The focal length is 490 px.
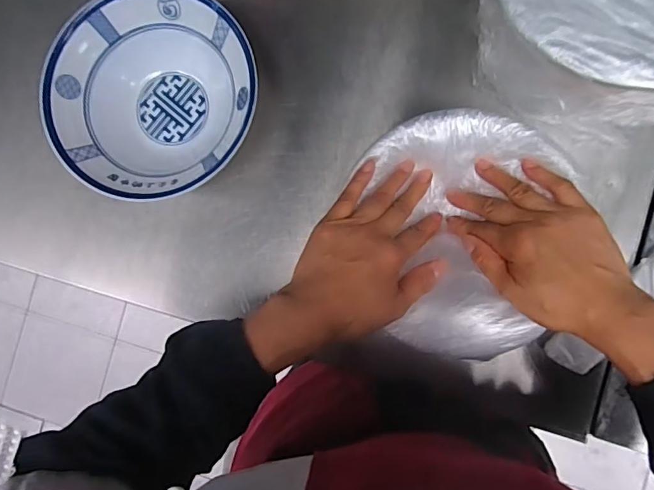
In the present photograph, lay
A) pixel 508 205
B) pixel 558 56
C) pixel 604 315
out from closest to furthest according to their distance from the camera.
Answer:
pixel 558 56
pixel 604 315
pixel 508 205

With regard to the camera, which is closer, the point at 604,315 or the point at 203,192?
the point at 604,315

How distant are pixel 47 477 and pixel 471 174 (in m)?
0.399

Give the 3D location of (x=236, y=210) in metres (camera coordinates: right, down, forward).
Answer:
(-0.097, -0.037, 0.528)

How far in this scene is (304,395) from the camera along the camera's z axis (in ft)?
1.784

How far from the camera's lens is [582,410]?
0.486 metres

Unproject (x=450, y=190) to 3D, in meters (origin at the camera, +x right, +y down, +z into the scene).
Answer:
(0.115, -0.051, 0.467)

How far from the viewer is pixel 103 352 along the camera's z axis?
55.80 inches

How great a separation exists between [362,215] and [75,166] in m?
0.279

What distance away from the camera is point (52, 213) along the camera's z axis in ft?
1.761

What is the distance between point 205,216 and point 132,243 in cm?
8.6

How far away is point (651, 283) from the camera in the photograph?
18.34 inches

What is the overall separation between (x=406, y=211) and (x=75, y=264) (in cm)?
36.5

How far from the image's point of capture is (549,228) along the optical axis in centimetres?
39.2

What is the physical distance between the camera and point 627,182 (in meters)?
0.487

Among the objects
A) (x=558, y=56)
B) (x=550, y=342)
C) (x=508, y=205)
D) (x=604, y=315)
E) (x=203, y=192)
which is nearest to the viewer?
(x=558, y=56)

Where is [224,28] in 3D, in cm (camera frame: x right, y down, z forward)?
(-9.7, -20.7, 46.3)

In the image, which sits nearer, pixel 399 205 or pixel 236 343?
pixel 236 343

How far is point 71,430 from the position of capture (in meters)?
0.332

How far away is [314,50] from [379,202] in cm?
21.1

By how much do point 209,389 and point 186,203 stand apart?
9.43 inches

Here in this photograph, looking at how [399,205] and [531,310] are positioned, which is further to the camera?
[399,205]

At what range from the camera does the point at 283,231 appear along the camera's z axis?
1.741 ft
